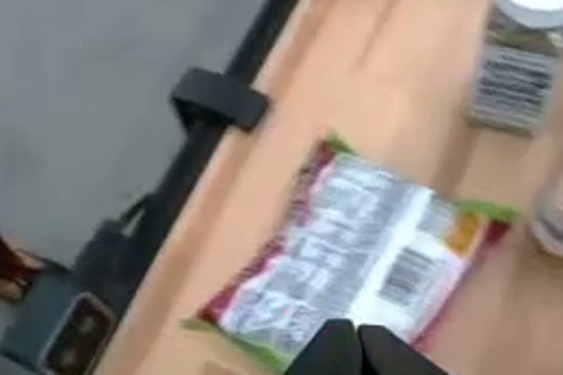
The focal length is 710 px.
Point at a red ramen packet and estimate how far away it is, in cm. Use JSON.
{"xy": [371, 252], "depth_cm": 34.1}
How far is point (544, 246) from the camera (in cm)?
34.6
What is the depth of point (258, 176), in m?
0.414
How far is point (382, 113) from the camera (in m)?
0.422
